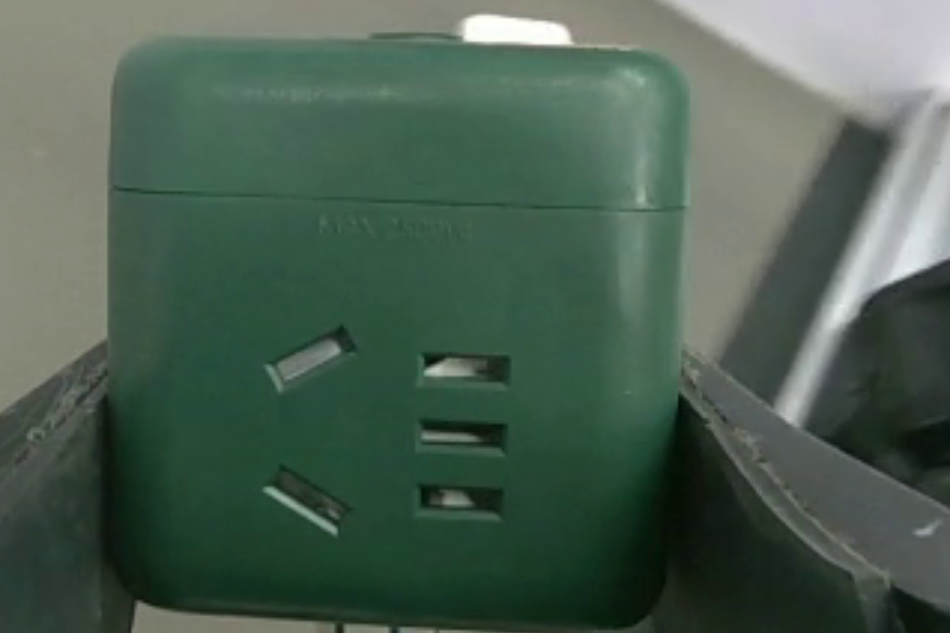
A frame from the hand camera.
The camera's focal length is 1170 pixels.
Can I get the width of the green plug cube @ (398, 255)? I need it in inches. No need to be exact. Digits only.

2

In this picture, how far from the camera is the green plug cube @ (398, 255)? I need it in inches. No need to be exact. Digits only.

4

